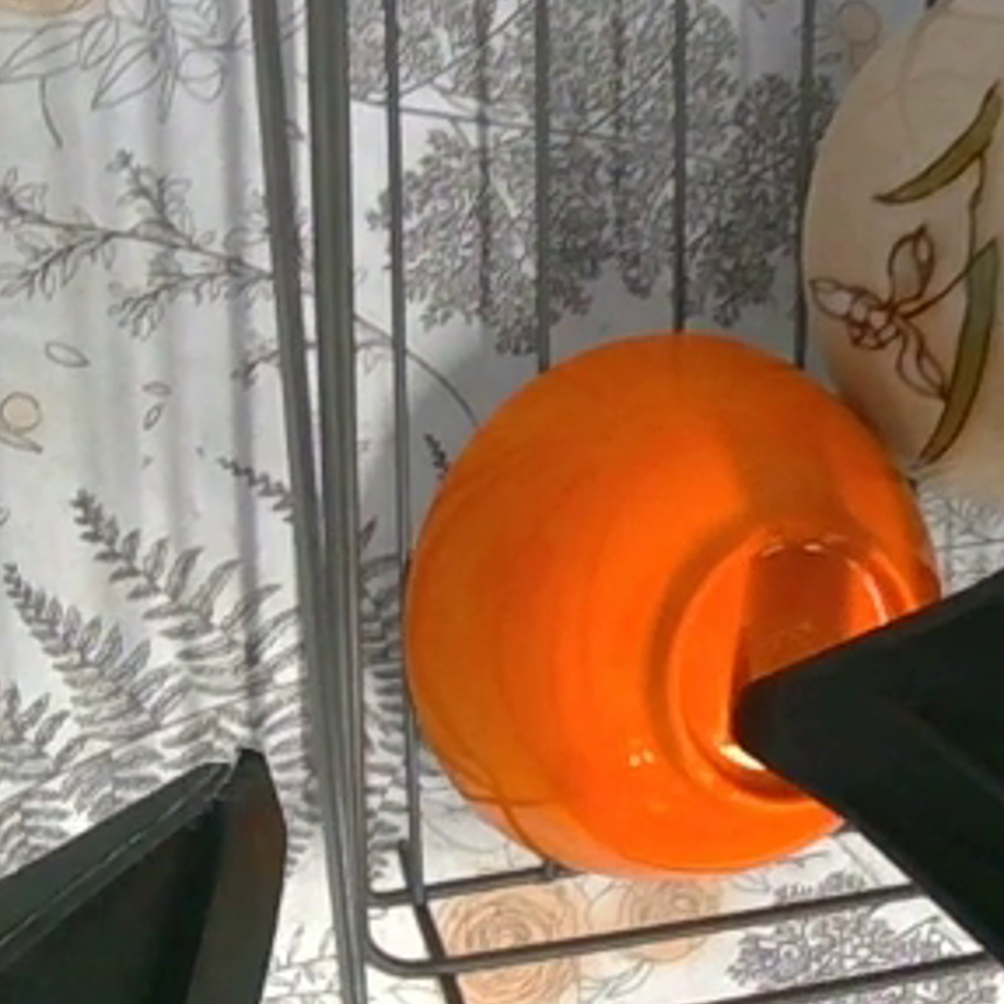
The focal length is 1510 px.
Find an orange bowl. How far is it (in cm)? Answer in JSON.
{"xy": [673, 536], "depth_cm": 26.8}
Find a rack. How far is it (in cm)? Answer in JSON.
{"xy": [578, 47], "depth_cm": 32.2}
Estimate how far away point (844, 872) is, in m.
0.390
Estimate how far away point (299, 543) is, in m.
0.316
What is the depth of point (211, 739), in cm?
31.7
